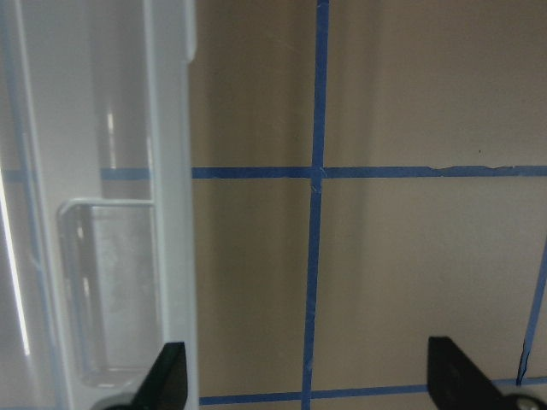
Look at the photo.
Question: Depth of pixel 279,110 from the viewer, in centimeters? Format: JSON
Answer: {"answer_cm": 33.7}

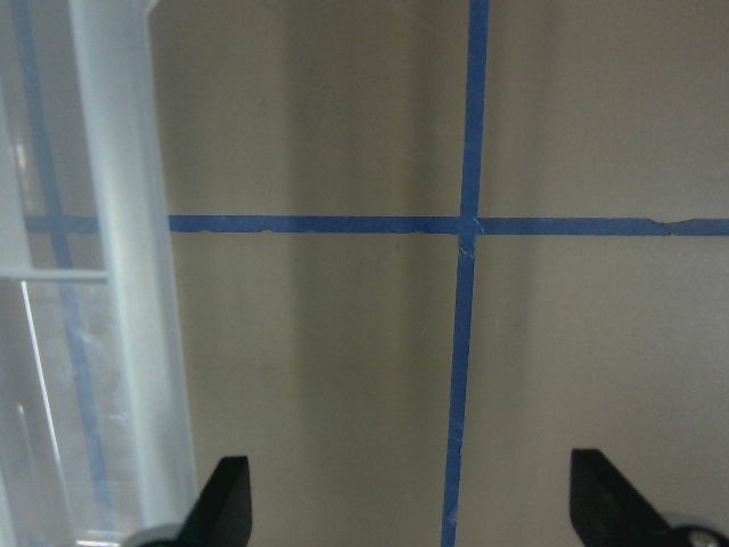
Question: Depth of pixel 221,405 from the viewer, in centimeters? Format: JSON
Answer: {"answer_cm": 33.9}

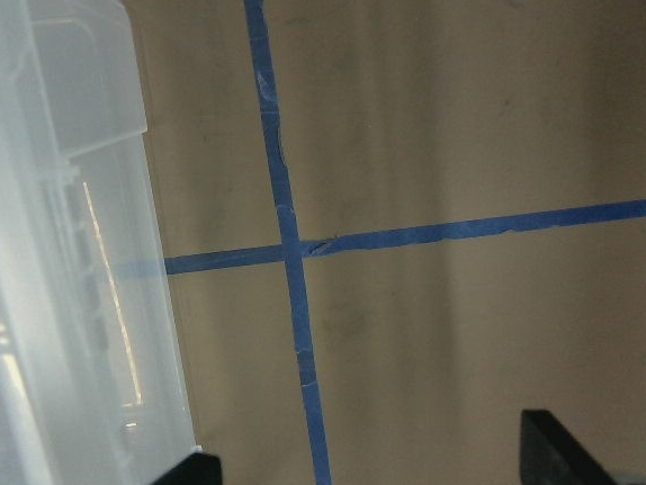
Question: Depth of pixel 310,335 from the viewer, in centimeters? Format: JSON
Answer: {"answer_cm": 30.8}

